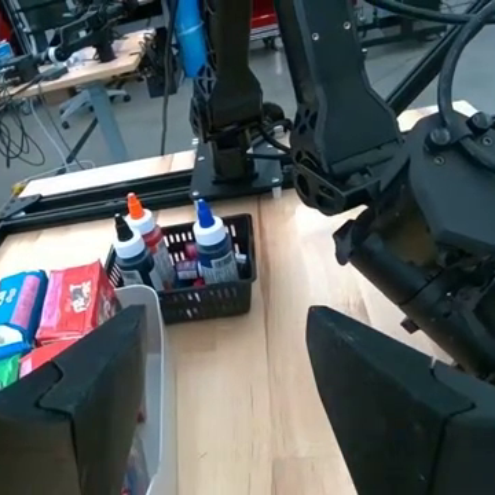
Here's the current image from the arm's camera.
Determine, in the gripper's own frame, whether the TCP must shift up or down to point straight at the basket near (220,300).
down
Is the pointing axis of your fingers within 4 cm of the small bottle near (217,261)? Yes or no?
no
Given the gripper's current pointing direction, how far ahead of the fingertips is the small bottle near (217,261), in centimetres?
28.1 cm
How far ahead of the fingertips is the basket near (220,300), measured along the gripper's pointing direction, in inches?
11.1 in
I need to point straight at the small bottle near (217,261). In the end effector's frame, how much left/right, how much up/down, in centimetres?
right by 1.5 cm and down by 9.2 cm
